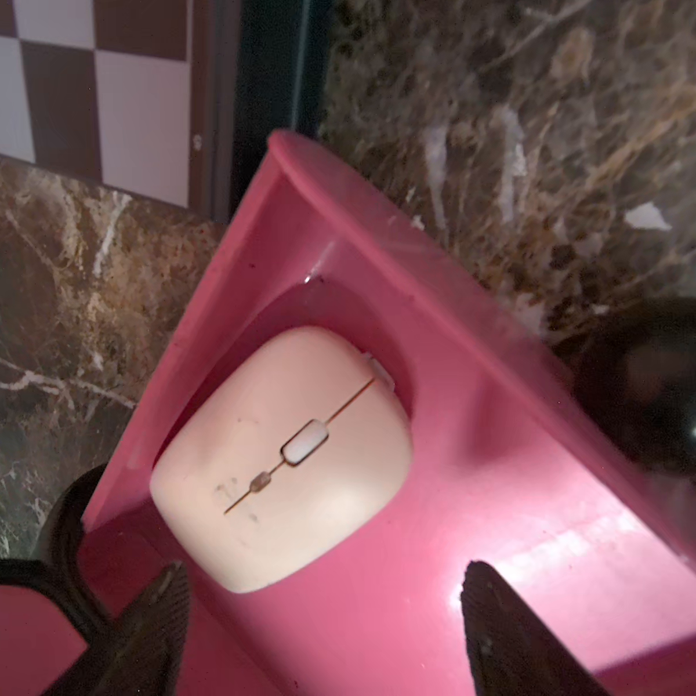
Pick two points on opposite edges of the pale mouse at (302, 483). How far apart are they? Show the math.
Real size ≈ 5.5 cm
Edge pixels: (218, 387), (348, 535)
Apparent size = √((348 − 218)² + (535 − 387)²) = 197 px
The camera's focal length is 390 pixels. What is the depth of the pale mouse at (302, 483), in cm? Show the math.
Distance from the camera = focal length × real size ÷ apparent size = 390 × 5.5 ÷ 197 = 10.9 cm
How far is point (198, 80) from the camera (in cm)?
8.3
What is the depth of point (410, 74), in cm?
9.7
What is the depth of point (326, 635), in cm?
16.1
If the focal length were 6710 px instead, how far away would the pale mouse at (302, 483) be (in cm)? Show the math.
Distance from the camera = focal length × real size ÷ apparent size = 6710 × 5.5 ÷ 197 = 187.3 cm
